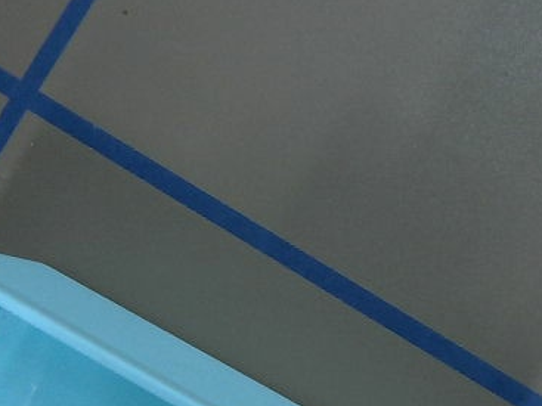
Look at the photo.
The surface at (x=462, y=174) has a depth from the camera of 11.9 in.
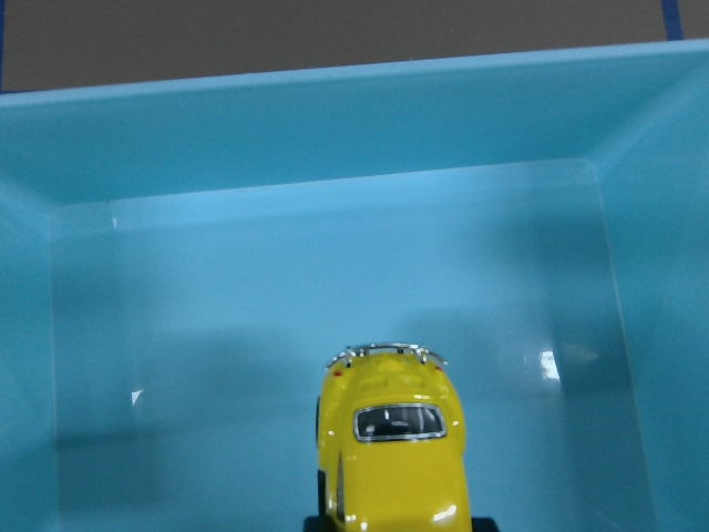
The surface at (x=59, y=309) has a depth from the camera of 10.4 in.
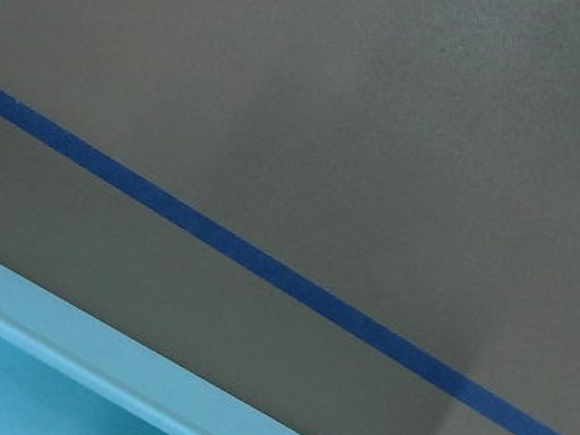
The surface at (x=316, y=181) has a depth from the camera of 12.3 in.
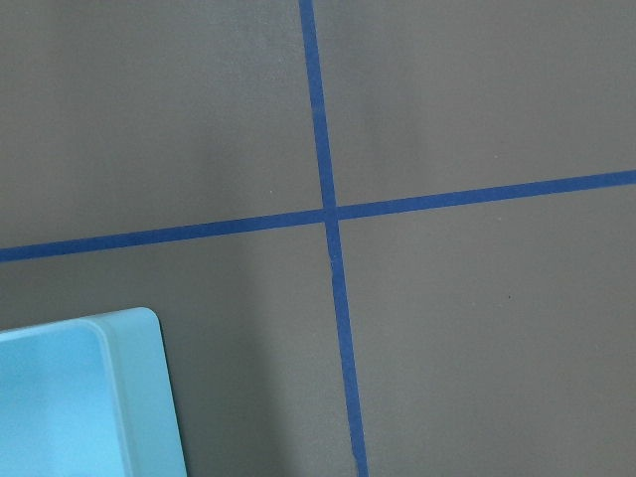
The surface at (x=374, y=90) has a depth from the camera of 13.5 in.
